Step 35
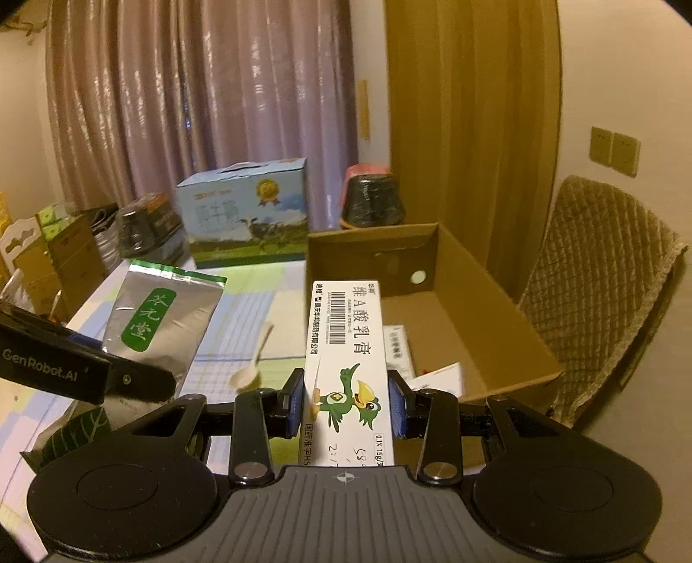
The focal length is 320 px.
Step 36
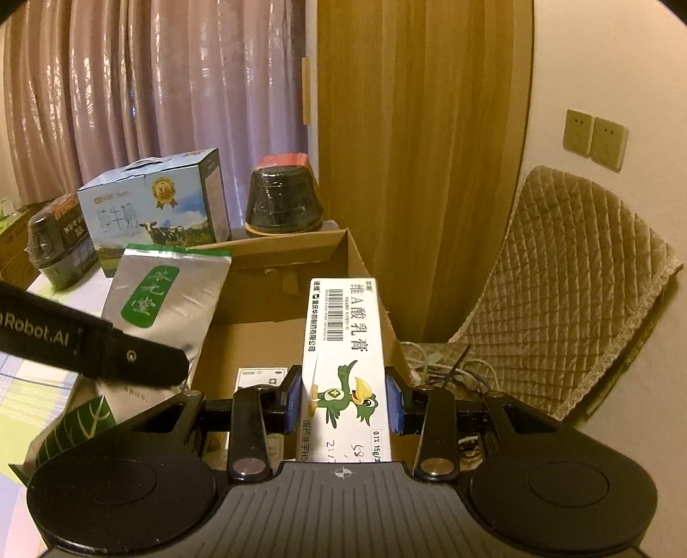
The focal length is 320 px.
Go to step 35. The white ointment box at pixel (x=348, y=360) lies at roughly 5.5 in from the camera.
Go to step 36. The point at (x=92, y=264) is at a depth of 22.8 in.
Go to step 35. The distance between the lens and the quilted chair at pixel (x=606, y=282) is 21.3 in.
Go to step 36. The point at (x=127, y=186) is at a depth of 17.4 in.
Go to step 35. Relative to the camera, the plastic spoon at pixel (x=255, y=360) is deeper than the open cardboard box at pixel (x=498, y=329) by 4.2 in.
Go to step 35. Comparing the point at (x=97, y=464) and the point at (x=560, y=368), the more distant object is the point at (x=560, y=368).
